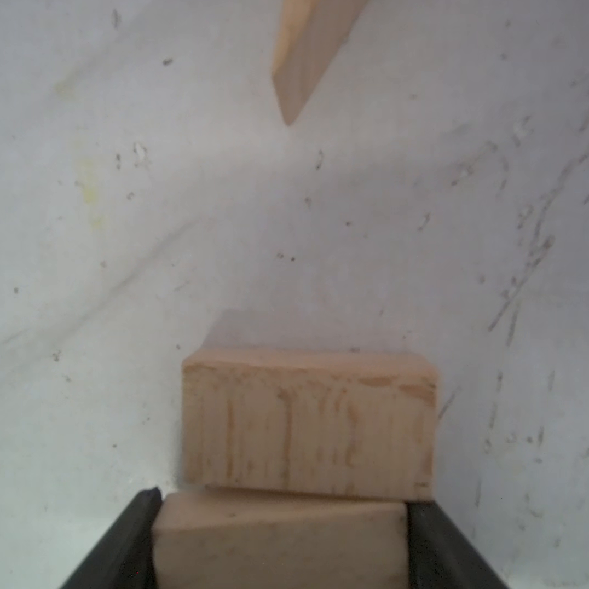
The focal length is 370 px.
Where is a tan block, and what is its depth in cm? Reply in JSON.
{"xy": [280, 558], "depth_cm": 8.3}
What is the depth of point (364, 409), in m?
0.085
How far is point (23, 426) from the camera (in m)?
0.114
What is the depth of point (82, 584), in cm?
6.5
